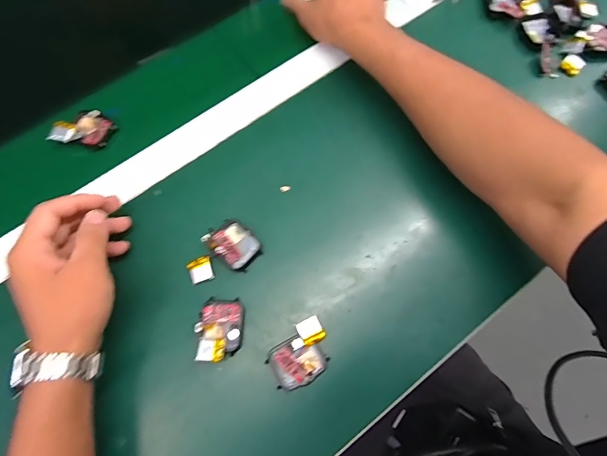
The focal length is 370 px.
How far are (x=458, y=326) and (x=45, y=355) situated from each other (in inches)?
12.85

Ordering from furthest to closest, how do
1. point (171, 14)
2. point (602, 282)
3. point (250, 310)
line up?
1. point (171, 14)
2. point (250, 310)
3. point (602, 282)

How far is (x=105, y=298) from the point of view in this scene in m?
0.28

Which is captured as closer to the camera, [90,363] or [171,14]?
[90,363]

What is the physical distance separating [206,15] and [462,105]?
69.3 centimetres

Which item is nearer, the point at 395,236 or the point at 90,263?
the point at 90,263

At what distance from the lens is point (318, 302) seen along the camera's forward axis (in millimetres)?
341

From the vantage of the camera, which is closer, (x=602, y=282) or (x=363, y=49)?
(x=602, y=282)

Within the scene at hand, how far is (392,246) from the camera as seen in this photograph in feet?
1.17

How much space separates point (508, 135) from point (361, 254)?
0.515 feet

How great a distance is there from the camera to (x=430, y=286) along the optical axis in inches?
13.58

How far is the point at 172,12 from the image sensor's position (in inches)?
31.34

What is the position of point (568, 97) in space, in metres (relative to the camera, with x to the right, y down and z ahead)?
(0.289, -0.142, 0.408)

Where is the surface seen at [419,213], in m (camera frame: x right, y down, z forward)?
(0.112, -0.014, 0.361)

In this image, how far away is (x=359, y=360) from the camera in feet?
1.09

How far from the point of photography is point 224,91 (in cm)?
42.0

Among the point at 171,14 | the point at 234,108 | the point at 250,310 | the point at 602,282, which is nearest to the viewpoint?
the point at 602,282

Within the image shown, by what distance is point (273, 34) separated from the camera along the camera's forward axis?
0.42 m

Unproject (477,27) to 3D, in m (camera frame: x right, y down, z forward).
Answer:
(0.205, -0.236, 0.442)

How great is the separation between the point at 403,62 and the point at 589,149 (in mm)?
168

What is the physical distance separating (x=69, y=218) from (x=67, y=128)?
0.13 meters

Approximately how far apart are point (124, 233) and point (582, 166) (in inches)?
14.89

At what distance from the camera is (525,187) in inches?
11.61
